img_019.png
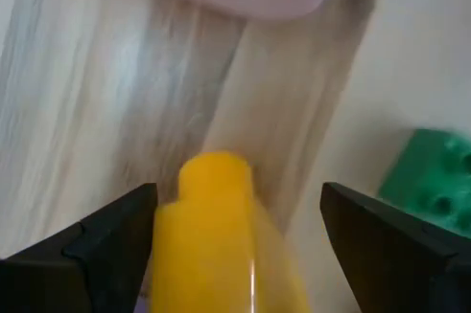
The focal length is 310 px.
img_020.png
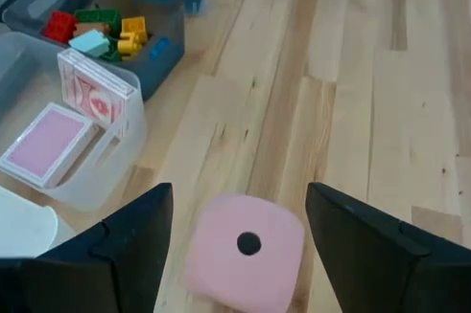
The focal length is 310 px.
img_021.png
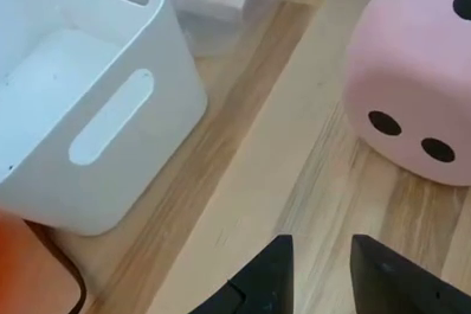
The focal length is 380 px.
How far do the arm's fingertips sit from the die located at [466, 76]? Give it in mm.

84

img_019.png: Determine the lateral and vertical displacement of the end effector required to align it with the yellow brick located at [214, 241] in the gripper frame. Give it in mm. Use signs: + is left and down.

[10, 2]

